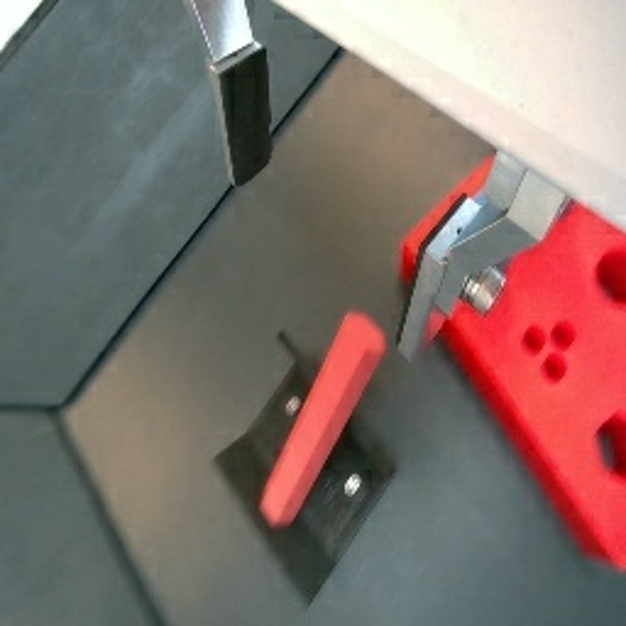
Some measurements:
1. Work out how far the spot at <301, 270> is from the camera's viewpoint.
The depth is 399 mm.
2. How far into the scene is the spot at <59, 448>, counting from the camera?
Its depth is about 402 mm.
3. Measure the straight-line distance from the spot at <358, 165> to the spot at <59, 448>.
392 mm
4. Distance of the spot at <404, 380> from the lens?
Somewhere near 352 mm.
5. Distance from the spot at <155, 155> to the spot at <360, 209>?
Approximately 222 mm.
